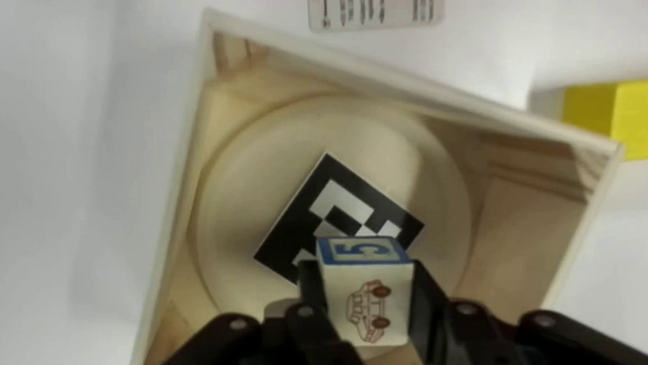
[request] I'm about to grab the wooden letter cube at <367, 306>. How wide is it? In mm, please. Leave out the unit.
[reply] 29
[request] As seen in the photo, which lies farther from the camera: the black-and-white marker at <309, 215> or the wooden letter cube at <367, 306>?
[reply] black-and-white marker
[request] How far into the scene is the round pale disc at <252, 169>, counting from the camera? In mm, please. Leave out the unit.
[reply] 183
